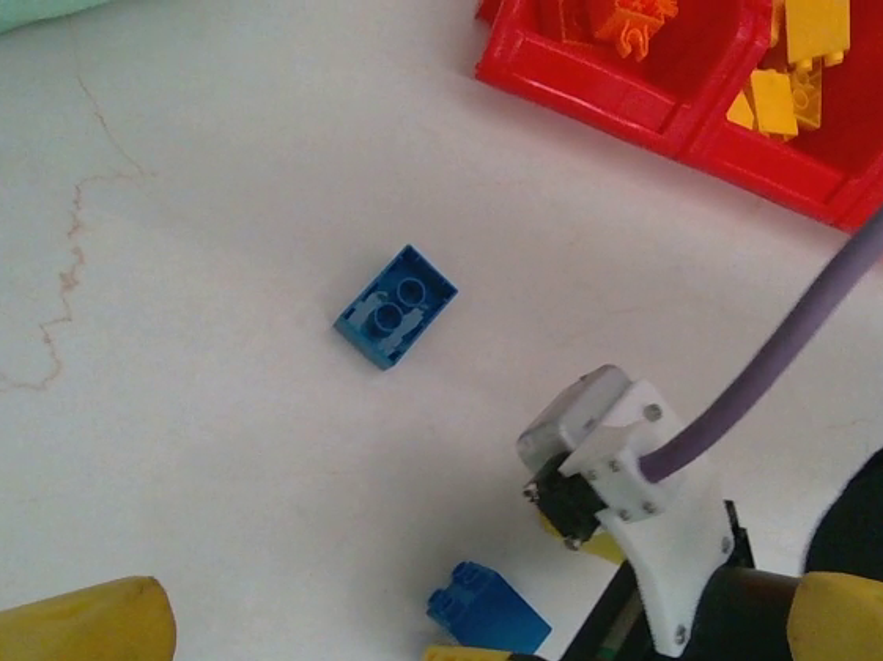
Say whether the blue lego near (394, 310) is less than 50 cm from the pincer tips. yes
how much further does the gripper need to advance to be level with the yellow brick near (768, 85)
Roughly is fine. 0.33 m
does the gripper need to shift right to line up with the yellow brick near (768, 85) yes
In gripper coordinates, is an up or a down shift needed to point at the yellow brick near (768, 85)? up
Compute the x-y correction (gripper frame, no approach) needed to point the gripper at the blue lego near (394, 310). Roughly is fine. left by 0.04 m, down by 0.02 m
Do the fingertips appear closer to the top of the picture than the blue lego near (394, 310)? no
